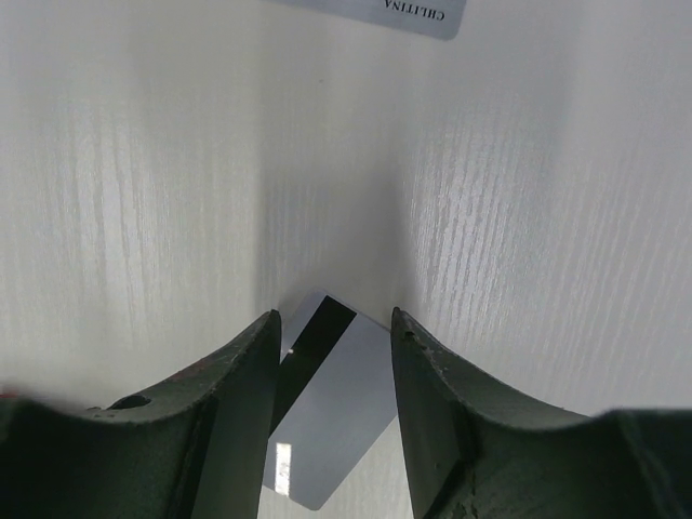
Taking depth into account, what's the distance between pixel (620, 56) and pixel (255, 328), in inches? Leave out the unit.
5.3
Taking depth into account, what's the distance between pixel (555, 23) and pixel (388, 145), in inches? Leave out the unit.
2.3
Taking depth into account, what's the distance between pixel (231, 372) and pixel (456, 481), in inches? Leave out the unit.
1.9
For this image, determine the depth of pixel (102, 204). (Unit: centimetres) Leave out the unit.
14.2
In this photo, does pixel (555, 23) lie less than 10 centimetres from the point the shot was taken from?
No.
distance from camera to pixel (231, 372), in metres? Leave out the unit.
0.090
